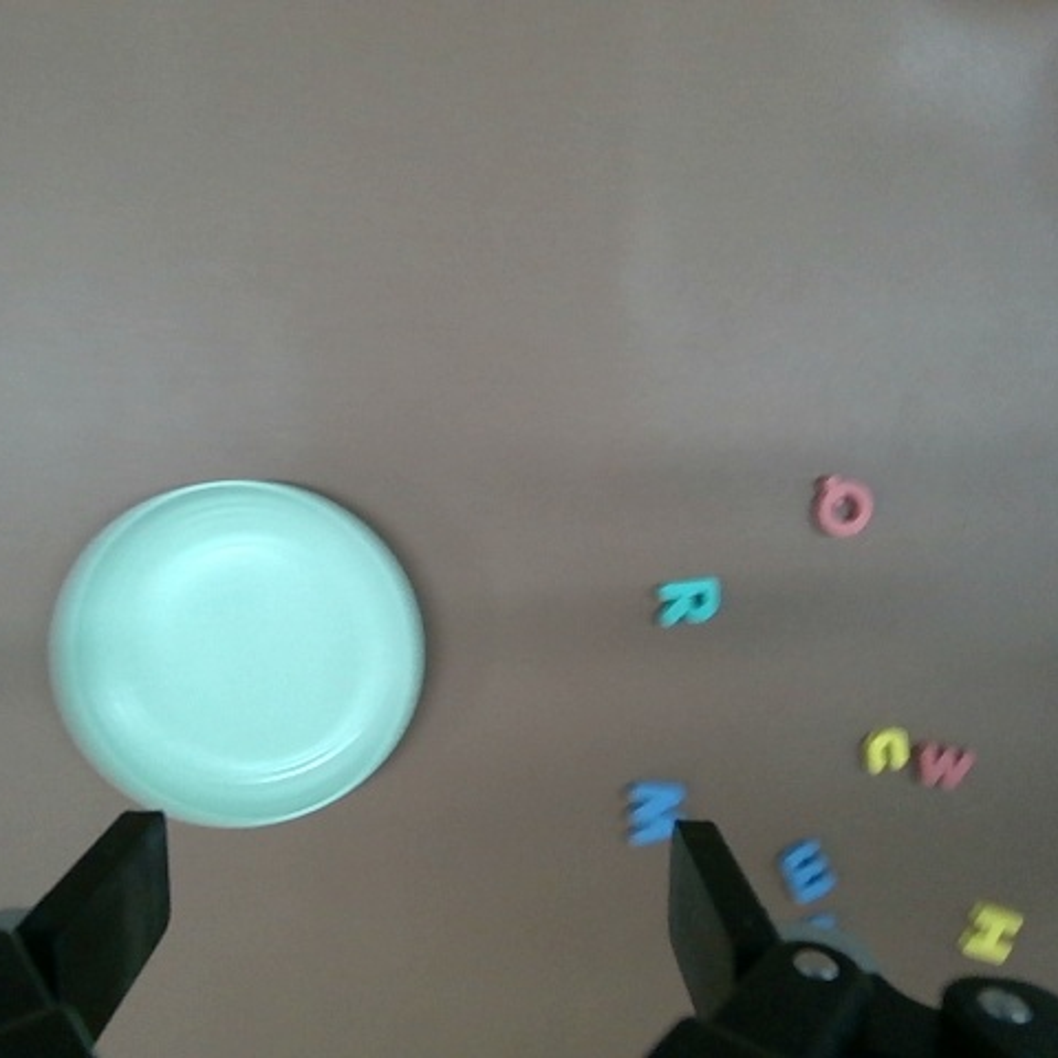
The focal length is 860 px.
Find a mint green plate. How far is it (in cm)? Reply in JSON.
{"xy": [239, 627], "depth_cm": 49.9}
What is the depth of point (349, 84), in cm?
47.2
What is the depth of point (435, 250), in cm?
48.7
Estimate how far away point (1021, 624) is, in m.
0.55
